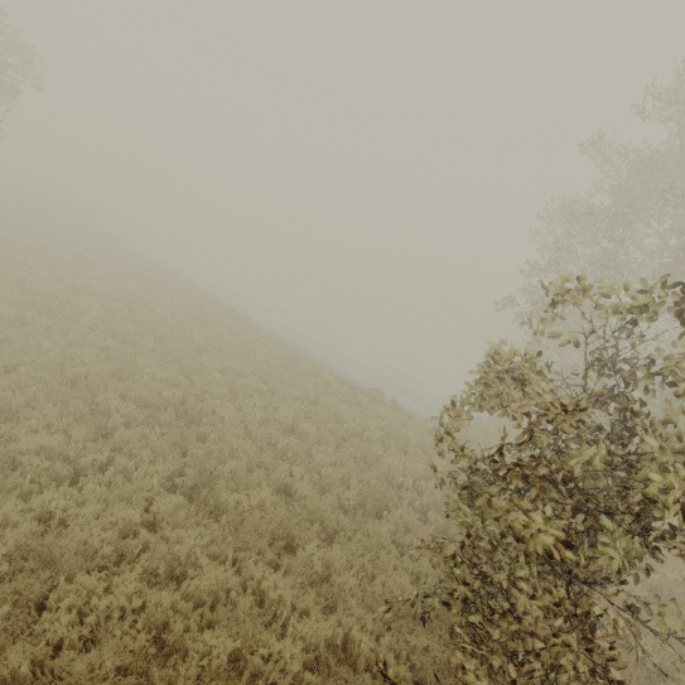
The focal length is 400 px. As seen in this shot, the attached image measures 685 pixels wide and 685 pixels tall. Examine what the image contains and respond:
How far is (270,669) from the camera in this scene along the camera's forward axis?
5320 millimetres

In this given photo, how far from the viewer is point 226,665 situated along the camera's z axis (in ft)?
17.5

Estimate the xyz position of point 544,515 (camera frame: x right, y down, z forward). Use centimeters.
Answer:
(175, 149, 347)

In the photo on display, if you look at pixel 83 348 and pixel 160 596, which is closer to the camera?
pixel 160 596

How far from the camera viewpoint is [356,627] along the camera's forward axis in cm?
607

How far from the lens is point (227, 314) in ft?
57.6

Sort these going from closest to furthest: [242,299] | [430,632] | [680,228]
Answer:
[430,632] → [680,228] → [242,299]

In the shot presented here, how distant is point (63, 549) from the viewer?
18.2ft

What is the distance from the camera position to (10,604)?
4.84 meters

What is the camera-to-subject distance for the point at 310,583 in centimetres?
690

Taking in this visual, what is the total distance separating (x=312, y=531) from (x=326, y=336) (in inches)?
625

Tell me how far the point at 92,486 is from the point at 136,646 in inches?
112

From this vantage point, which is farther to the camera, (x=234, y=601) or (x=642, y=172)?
(x=642, y=172)

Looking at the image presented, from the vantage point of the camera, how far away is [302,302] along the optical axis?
29993 mm

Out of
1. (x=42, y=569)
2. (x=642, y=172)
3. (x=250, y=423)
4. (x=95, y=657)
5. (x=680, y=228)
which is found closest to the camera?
(x=95, y=657)

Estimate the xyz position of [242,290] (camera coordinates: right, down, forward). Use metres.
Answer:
(-6.41, -3.35, 26.15)

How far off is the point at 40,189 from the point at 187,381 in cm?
3182

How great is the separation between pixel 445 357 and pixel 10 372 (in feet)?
81.8

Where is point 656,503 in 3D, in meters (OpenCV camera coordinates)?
(2.61, 1.34, 3.31)

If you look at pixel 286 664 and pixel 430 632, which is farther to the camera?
pixel 430 632

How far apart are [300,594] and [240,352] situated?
31.7 ft

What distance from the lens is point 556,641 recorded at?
360 cm

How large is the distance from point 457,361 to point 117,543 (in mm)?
26084
